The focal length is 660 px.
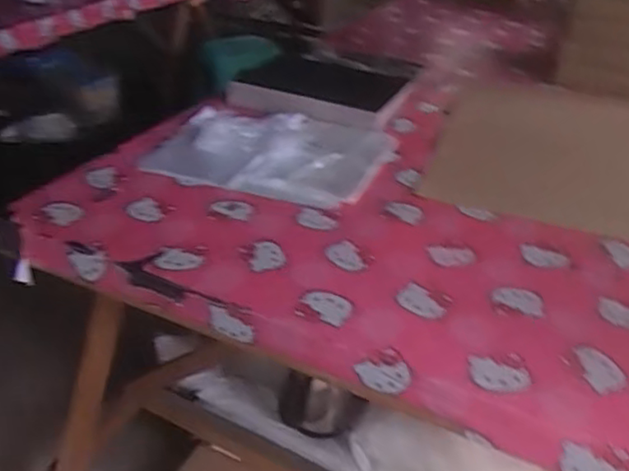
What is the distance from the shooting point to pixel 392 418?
4.990 feet

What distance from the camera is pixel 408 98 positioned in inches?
68.72

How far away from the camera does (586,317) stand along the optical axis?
1011 mm

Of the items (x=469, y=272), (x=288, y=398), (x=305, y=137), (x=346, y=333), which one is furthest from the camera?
(x=288, y=398)

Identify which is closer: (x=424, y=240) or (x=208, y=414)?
(x=424, y=240)

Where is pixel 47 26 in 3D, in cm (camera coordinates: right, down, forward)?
(-95.5, -74.6, 235.5)

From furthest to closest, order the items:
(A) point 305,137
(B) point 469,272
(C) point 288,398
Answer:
(C) point 288,398, (A) point 305,137, (B) point 469,272

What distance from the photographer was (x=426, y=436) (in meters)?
1.490

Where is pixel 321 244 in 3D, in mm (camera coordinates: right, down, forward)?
(12, 16, 1137)

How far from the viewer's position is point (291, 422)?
5.320ft

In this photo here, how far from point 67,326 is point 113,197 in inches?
34.71

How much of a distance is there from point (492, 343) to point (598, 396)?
154 mm

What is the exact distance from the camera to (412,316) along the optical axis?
1001 millimetres

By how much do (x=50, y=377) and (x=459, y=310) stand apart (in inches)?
57.32

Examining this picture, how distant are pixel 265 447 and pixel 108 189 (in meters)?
0.760

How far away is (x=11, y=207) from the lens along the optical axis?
119.9 cm

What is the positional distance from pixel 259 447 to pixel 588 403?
3.241ft

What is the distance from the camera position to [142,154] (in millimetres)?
1494

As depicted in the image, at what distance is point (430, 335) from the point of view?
0.969 m

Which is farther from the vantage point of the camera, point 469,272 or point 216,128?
point 216,128

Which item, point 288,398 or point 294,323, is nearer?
point 294,323

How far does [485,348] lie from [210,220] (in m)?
0.553

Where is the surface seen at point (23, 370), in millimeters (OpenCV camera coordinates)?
(-905, 419, 2048)
